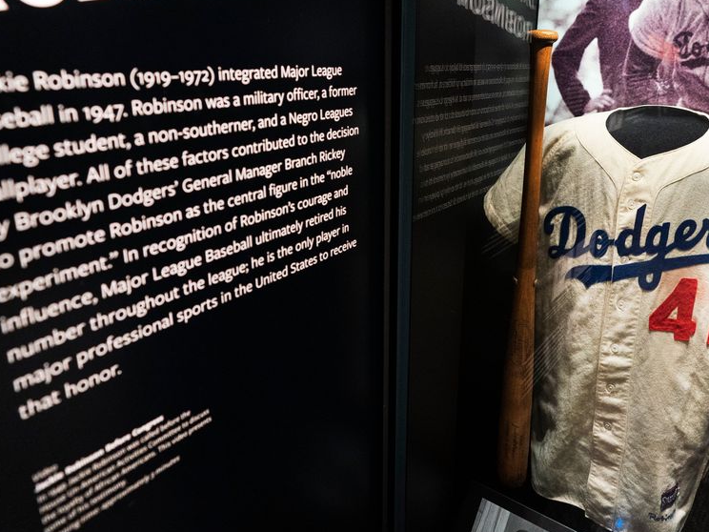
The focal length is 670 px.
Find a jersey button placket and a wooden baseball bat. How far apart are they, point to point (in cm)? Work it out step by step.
Jersey button placket: at (613, 370), depth ≈ 122.8 cm
Wooden baseball bat: at (525, 284), depth ≈ 125.6 cm
Offset in the image plane ≈ 21.9 cm
Depth offset = 125.6 - 122.8 = 2.8 cm
Straight-line distance = √(offset in the image plane² + depth offset²) = √(21.9² + 2.8²) = 22.1 cm
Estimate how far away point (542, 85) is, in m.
1.17
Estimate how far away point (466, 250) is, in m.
1.35
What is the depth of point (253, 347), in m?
0.99
